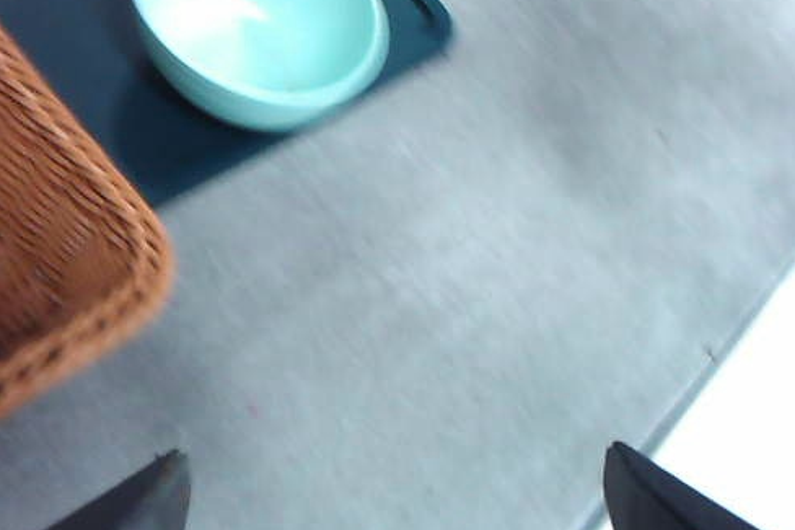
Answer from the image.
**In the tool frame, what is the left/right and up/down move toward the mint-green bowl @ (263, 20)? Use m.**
0.077 meters to the left and 0.067 meters up

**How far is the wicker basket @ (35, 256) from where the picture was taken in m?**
about 0.309 meters

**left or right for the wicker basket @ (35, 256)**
left

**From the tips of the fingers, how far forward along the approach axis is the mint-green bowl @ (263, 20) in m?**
about 0.334 meters

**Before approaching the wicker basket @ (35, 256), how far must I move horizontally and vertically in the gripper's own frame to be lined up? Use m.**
0.153 meters to the left and 0.025 meters down

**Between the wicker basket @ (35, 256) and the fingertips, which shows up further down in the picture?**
the fingertips

